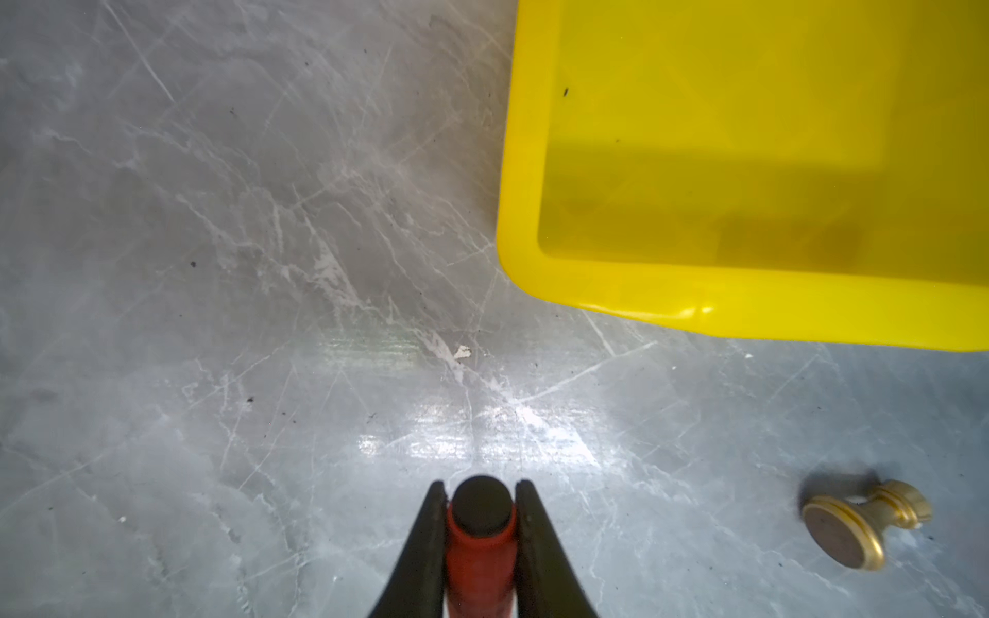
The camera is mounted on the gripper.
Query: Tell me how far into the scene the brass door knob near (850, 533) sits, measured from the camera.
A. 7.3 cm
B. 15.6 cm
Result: B. 15.6 cm
